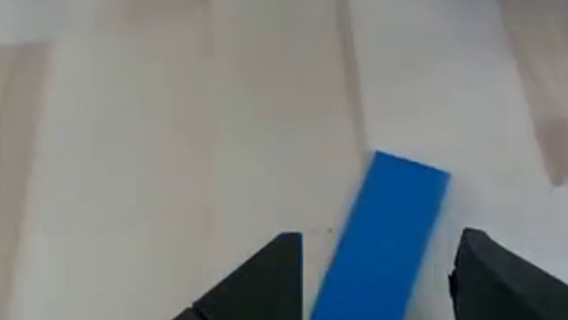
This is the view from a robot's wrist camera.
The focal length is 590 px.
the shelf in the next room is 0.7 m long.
[request] Say whether the spot at pixel (x=316, y=40) is located less than 40 cm from the camera that shot this. (yes/no)
[reply] yes
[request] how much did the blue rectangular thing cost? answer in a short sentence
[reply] i can't tell what it cost from the photo.
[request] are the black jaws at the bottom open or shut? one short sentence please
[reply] the black jaws are open.
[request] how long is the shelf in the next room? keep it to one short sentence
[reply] the shelf in the next room is 0.7 m long.
[request] depth of the spot near (x=378, y=260)
(Unit: centimeters)
[reply] 13.6 cm
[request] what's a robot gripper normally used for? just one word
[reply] grasping
